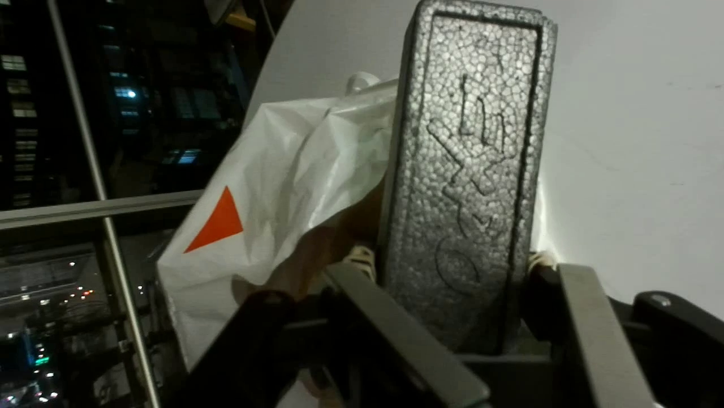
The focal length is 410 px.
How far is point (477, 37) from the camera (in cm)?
13.1
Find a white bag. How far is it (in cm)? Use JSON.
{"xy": [302, 166], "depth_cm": 21.0}
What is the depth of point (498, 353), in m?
0.137
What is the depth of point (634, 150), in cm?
20.4
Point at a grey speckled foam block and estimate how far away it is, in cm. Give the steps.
Location: (476, 71)
Endpoints: (390, 166), (535, 185)
Span in the image = √((535 - 390)² + (185 - 166)²) = 146 px
Actual span ≈ 4.8 cm
Depth = focal length · actual span / span in the image = 410 · 4.8 / 146 = 13.5 cm
